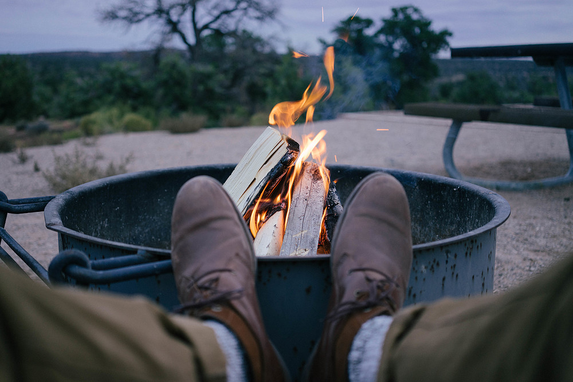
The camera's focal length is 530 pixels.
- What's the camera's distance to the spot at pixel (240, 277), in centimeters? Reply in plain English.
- The spot at pixel (240, 277) appears at a camera distance of 84.9 centimeters.
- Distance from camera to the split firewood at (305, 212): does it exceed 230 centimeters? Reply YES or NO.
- NO
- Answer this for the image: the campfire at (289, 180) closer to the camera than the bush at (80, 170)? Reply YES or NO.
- YES
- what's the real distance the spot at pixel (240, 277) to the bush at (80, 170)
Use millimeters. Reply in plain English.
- Between the spot at pixel (240, 277) and the bush at (80, 170), the distance is 2030 millimeters.
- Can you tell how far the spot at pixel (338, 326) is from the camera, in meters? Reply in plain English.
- In this image, the depth of the spot at pixel (338, 326) is roughly 0.819 meters.
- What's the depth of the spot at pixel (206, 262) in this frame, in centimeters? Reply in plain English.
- The z-distance from the camera to the spot at pixel (206, 262) is 86.3 centimeters.
